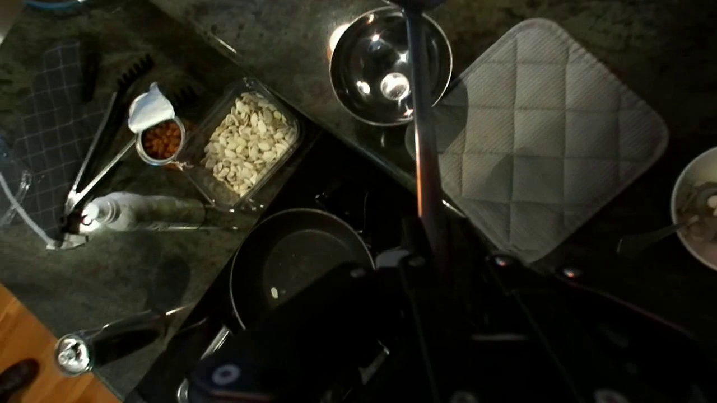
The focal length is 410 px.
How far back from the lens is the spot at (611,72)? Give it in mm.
434 mm
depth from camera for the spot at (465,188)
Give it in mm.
437 mm
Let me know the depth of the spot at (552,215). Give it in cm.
42.3 cm
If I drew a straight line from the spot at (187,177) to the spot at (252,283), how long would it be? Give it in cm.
22.2 cm
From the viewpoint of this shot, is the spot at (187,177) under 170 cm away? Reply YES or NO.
YES
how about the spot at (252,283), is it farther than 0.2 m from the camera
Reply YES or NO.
YES
